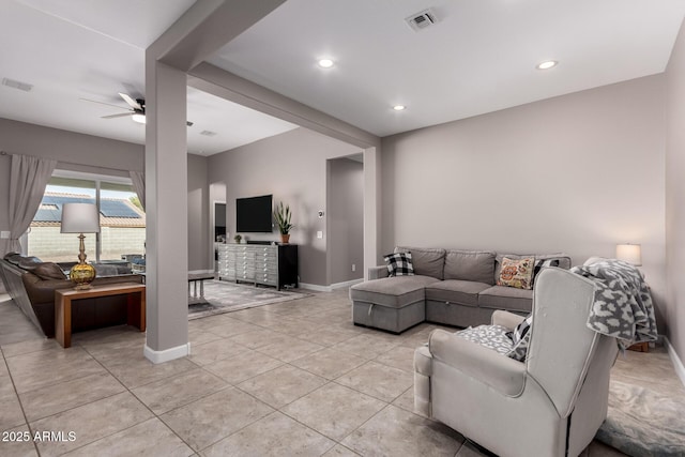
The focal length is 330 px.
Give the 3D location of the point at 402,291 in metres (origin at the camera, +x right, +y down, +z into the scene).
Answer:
(0.68, 0.71, 3.73)

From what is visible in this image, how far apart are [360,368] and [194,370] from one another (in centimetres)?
136

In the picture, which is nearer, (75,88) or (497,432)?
(497,432)

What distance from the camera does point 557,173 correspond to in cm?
405

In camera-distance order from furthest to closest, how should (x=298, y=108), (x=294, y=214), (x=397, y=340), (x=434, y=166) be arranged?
(x=294, y=214), (x=434, y=166), (x=298, y=108), (x=397, y=340)

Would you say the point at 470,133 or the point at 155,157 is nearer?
the point at 155,157

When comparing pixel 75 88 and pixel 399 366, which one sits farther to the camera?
pixel 75 88

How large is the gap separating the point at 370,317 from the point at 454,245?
185 cm

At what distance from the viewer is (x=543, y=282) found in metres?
1.40

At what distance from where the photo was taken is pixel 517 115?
4.34m

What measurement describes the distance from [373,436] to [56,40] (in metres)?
4.53

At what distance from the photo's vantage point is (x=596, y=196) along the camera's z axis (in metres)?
3.78

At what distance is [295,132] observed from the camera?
21.9 feet

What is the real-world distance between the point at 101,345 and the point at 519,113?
5500mm

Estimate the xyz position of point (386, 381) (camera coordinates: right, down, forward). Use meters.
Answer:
(0.34, 1.16, 2.51)

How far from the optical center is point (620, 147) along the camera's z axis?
364 centimetres

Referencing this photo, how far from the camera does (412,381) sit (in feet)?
8.20

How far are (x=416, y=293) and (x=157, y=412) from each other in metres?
2.78

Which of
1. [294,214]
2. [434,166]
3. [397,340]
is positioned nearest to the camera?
[397,340]

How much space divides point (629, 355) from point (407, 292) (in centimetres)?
208

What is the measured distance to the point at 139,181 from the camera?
7359 mm

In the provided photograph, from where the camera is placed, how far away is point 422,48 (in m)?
3.00

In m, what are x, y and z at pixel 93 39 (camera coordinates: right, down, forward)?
(-2.46, -1.87, 3.29)
